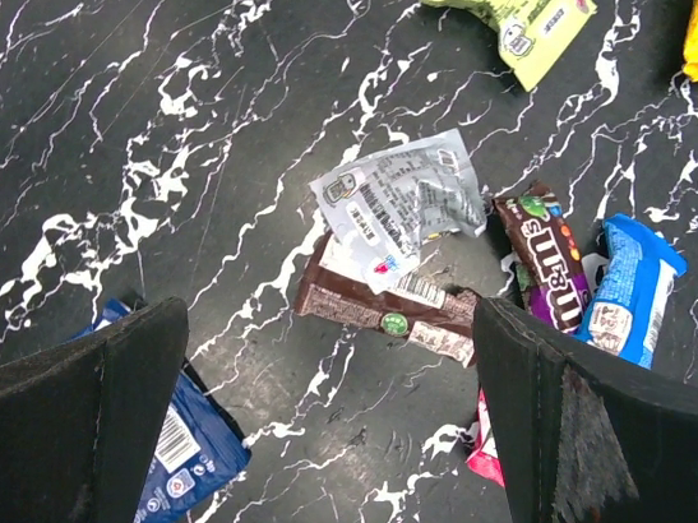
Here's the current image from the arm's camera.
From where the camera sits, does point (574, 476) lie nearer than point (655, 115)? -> yes
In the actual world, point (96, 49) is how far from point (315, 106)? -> About 15.1 cm, straight-line.
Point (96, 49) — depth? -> About 33.1 cm from the camera.
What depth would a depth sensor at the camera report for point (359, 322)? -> Maybe 31.7 cm.
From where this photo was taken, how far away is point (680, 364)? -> Approximately 33.5 cm.
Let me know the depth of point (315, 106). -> It's roughly 33.3 cm from the lens.
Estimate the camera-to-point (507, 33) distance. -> 31.3 cm from the camera.
